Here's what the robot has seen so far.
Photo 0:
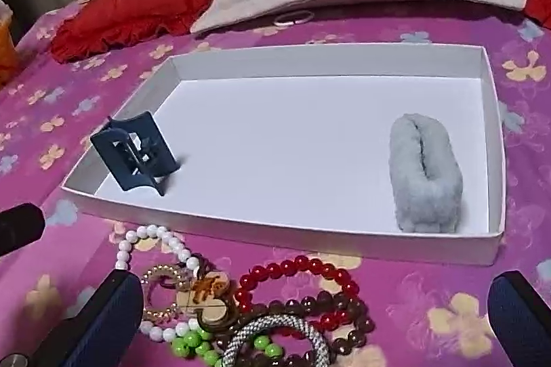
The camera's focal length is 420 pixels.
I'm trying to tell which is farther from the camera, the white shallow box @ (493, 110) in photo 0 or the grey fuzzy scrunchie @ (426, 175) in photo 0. The white shallow box is the farther one.
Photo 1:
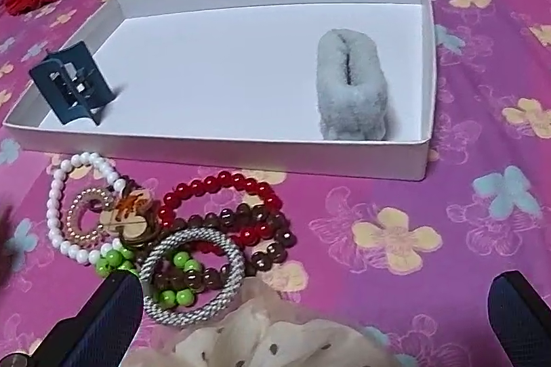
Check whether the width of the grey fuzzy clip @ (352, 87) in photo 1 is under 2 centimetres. no
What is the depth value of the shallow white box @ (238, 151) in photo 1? Maybe 24.4 centimetres.
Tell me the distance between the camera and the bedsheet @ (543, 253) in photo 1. About 18.1 centimetres from the camera.
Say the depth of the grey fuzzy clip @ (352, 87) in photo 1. Somewhere near 22.1 centimetres.
